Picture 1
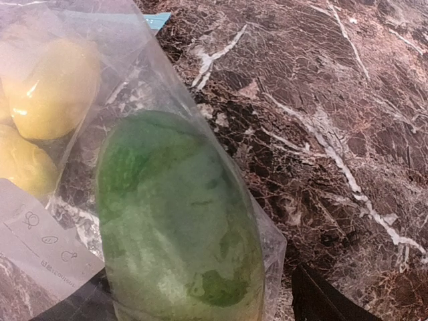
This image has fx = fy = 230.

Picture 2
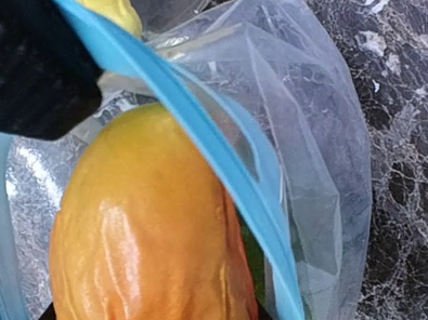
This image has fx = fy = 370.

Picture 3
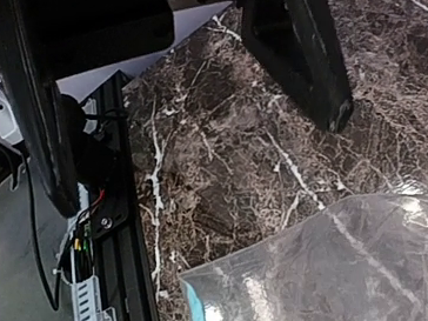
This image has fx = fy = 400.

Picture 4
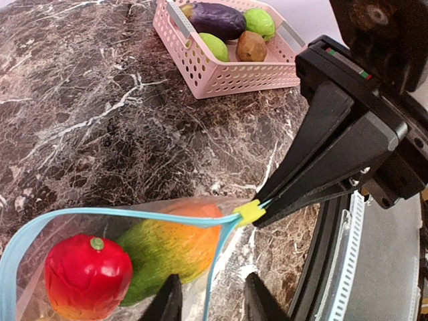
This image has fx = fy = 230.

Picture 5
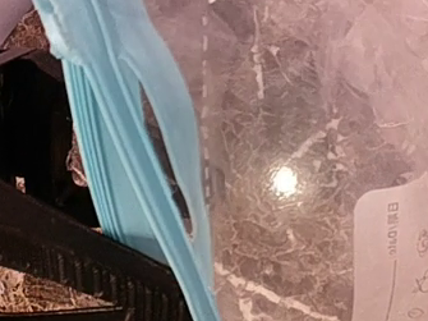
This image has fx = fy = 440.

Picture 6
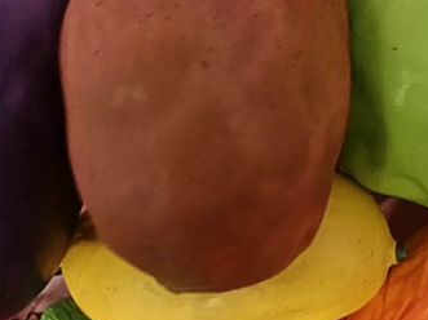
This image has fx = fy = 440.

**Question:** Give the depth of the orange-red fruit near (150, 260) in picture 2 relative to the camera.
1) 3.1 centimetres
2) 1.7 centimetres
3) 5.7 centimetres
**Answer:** 3

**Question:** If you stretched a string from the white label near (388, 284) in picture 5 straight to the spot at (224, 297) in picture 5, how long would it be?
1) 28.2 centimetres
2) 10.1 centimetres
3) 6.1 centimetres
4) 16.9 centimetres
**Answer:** 2

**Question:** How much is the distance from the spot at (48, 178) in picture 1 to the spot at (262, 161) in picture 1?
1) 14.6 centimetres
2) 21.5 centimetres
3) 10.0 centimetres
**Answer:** 1

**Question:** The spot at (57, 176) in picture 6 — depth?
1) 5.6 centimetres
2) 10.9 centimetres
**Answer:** 2

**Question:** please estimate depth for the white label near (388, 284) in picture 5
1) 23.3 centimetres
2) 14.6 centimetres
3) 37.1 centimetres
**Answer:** 1

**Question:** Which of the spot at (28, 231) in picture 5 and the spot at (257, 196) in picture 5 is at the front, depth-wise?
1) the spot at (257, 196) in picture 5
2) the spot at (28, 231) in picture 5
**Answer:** 2

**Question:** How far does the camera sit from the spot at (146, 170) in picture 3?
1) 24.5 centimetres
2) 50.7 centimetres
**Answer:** 2

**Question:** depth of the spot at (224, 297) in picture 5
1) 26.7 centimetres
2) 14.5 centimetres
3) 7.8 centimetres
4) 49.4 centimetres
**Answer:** 1

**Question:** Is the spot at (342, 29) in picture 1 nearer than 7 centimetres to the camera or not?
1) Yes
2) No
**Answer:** 2

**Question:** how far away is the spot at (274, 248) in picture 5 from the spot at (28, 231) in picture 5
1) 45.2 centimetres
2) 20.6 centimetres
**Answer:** 2

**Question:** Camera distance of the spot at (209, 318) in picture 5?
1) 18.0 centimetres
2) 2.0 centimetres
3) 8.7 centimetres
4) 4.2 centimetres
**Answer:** 3

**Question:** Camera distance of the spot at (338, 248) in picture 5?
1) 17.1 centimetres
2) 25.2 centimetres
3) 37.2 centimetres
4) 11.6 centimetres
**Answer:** 2

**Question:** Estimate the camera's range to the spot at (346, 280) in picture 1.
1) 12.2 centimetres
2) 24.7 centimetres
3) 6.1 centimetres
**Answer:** 1

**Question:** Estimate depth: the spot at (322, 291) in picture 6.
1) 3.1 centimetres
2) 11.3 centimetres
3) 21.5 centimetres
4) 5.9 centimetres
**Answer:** 2

